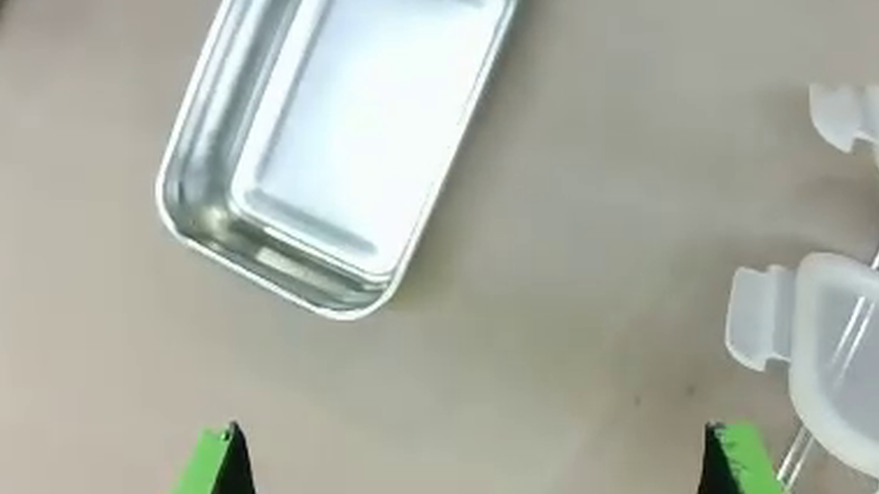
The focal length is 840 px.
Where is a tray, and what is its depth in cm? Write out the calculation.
Location: (360, 26)
Edges: (210, 37), (457, 142)
Apparent span = sqrt((457 - 210)**2 + (142 - 37)**2) = 268 px
Physical span ~ 12.8 cm
Distance = focal length * physical span / apparent span = 840 * 12.8 / 268 = 40.1 cm
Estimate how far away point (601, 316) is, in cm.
38.9
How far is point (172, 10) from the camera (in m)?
0.443
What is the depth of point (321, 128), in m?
0.421
